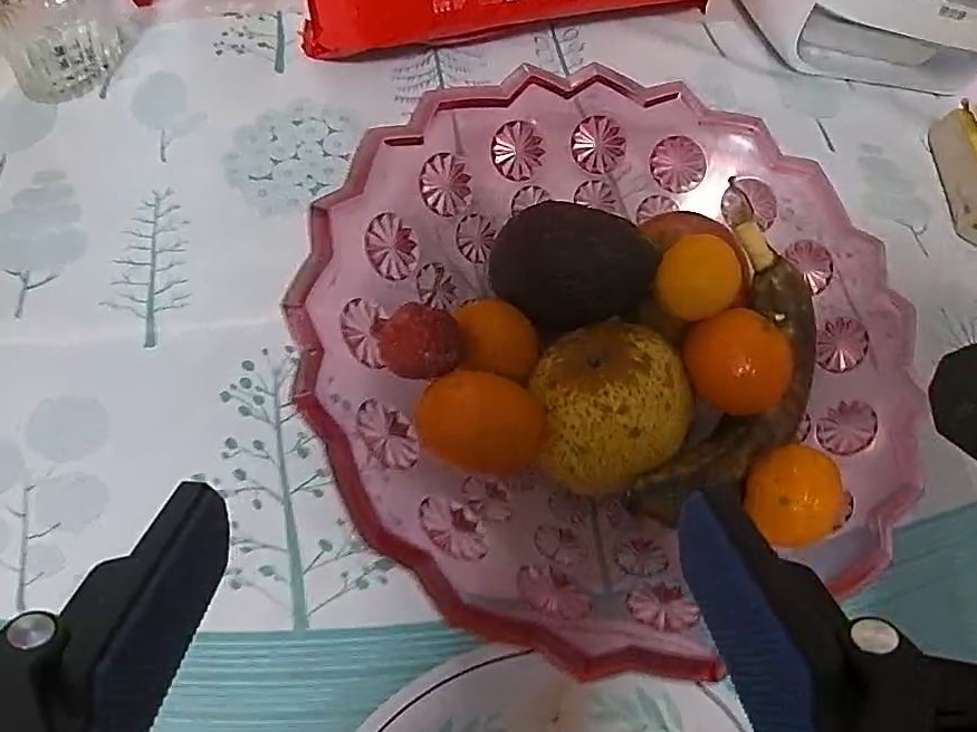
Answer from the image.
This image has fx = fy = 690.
Operator: Scanned at equal distance, which of the dark avocado or the strawberry near (419,339) would fill fewer pixels of a time-of-flight sensor's image?
Robot: the strawberry
Operator: If a gripper meant to grasp the rightmost of the browned banana or the speckled pear in the image slipped onto the other one, which did it end up grasping?
Robot: the speckled pear
Operator: Suppose a bug flipped the camera feed horizontally. Would the browned banana then show up to the left or right of the speckled pear?
Robot: left
Operator: Plotting raw top-origin pixel (x, y) centers on a standard y-up chart, which point sits nearer the chart's bottom, the dark avocado or the speckled pear?
Robot: the dark avocado
Operator: If the dark avocado were moved to the other side of the strawberry near (419,339), which way would it travel in the picture, left or right?
Robot: left
Operator: In a smallest-to-largest lineup, would putting the speckled pear before the strawberry near (419,339) be a mistake?
Robot: yes
